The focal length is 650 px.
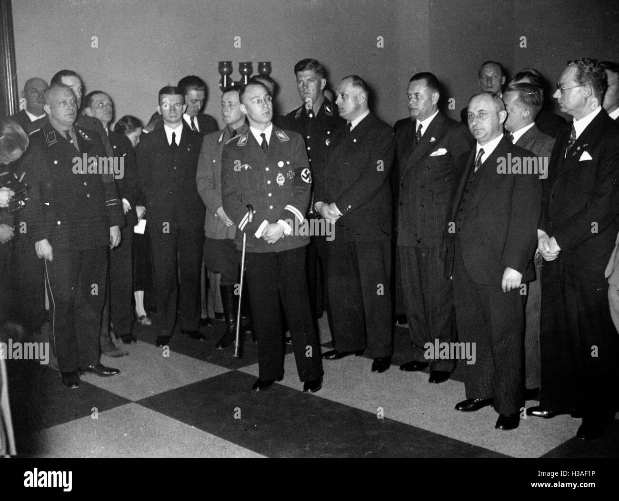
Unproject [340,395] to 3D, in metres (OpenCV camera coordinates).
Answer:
(0.17, 0.77, 3.47)

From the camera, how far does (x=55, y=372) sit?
3.97 meters

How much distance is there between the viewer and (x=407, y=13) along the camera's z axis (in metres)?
7.71

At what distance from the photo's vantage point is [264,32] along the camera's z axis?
6758 mm

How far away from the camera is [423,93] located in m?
3.73

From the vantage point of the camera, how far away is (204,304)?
16.9 ft

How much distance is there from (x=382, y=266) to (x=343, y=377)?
69 cm

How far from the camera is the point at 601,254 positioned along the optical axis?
287 cm

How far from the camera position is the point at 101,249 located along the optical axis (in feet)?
12.8

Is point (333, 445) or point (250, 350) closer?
point (333, 445)

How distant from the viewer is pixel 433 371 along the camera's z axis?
12.2 feet

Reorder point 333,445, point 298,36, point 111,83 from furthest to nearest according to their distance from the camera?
point 298,36, point 111,83, point 333,445

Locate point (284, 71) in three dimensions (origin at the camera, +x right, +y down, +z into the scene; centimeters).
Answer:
(-26, -191, 696)

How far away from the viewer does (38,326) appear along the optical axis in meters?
4.79

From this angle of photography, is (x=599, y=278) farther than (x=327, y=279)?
No

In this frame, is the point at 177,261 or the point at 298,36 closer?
the point at 177,261

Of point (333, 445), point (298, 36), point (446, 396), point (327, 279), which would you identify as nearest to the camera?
point (333, 445)

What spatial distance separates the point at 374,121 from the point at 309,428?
1.84 m

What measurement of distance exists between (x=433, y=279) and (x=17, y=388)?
2443 mm

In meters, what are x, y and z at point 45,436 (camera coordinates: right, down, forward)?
(-1.22, 0.86, 3.02)

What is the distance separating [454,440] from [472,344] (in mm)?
505

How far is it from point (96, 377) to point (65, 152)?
1.32 m
